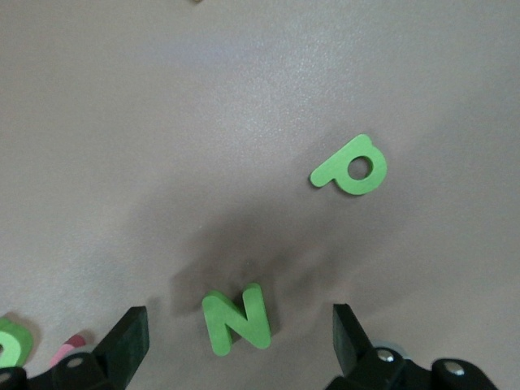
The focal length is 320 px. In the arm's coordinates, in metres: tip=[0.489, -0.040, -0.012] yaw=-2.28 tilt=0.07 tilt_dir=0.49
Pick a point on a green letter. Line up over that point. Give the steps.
Green letter: pixel (224, 317)
Going straight down, the gripper lands at: (240, 310)
Offset right in the image: about -0.006 m
Offset up in the image: about 0.001 m
Image right, in the arm's axes = (cos(yaw), sin(yaw)) = (cos(-2.28), sin(-2.28)) = (-0.651, -0.759)
Image up, in the arm's axes = (-sin(yaw), cos(yaw)) = (0.759, -0.651)
Move = offset right * image right + offset up * image up = -0.006 * (-0.651, -0.759) + 0.001 * (0.759, -0.651) = (0.005, 0.004) m
New position = tip + move = (0.489, -0.040) + (0.005, 0.004) = (0.494, -0.036) m
Length of the move = sqrt(0.005^2 + 0.004^2) = 0.006 m
Lined up before the move (within 0.02 m)? 0.006 < 0.02, so yes
